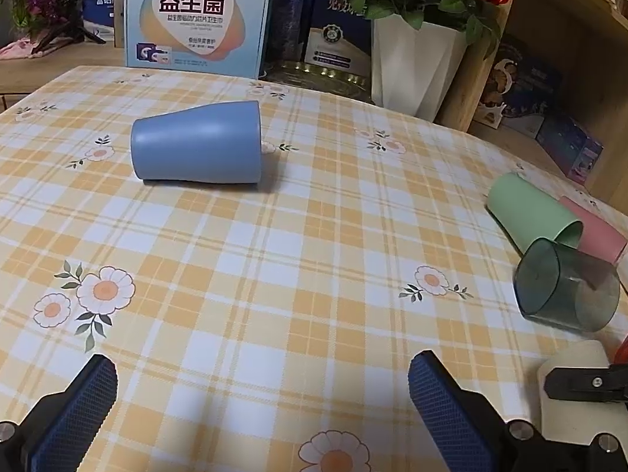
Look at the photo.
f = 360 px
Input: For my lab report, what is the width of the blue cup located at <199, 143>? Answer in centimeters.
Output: Approximately 6.3 centimeters.
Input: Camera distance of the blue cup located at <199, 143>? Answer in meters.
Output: The depth is 0.271 meters.
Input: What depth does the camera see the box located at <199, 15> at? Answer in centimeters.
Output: Roughly 54.2 centimeters from the viewpoint.
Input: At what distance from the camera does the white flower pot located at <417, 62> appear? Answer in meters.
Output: Maybe 0.469 meters.
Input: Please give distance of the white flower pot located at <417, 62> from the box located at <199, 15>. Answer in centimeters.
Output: About 38.0 centimeters, straight-line.
